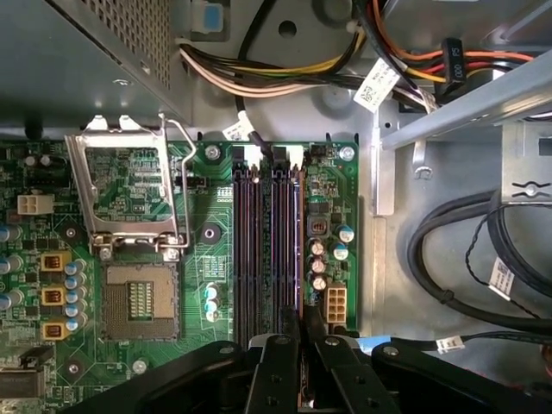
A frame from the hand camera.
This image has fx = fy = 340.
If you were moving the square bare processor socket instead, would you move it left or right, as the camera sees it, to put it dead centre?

Right

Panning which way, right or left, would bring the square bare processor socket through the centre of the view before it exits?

Left

